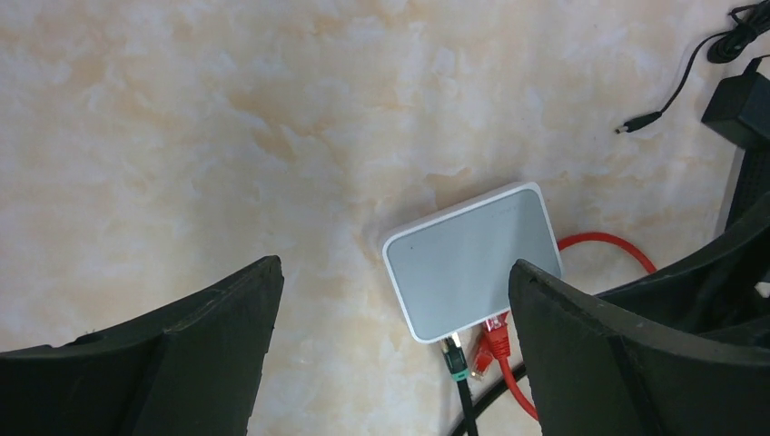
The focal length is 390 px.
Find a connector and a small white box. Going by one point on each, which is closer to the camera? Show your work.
Connector: at (637, 123), depth ≈ 26.7 cm
Small white box: at (450, 253), depth ≈ 23.0 cm
Compare the depths: 23.0 < 26.7
Closer: small white box
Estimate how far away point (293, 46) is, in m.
0.220
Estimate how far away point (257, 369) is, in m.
0.124
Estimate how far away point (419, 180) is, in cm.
24.5
